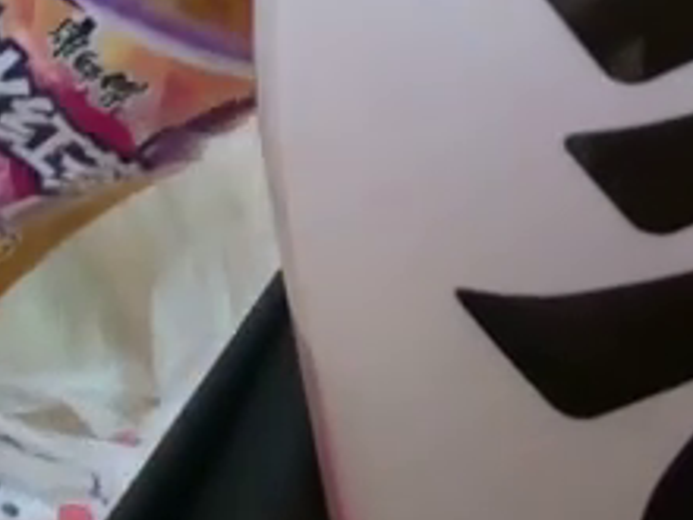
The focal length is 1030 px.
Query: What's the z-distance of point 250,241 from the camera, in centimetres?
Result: About 43.0 centimetres
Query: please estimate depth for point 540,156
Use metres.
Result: About 0.061 metres
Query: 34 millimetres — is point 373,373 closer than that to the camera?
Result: No
